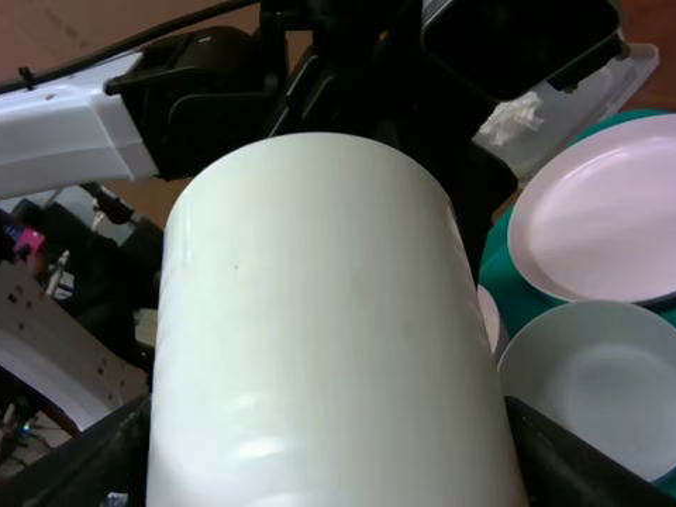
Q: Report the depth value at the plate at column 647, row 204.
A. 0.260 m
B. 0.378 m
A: B
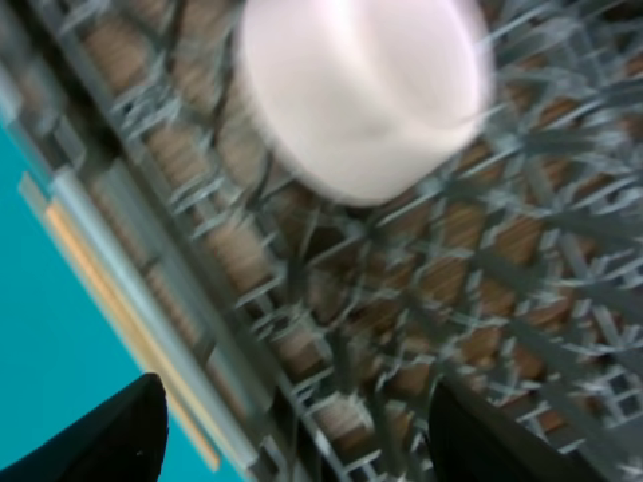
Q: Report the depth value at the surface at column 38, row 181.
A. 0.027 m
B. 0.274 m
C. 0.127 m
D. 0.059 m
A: B
